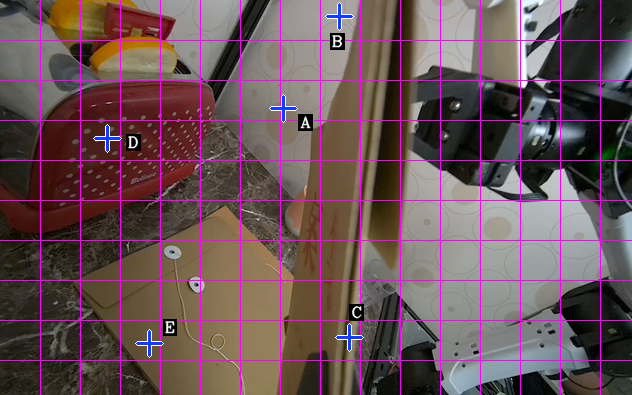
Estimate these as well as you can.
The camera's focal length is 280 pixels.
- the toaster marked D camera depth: 32.4 centimeters
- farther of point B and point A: point A
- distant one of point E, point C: point E
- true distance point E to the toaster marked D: 23.3 centimeters
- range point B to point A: 24.7 centimeters
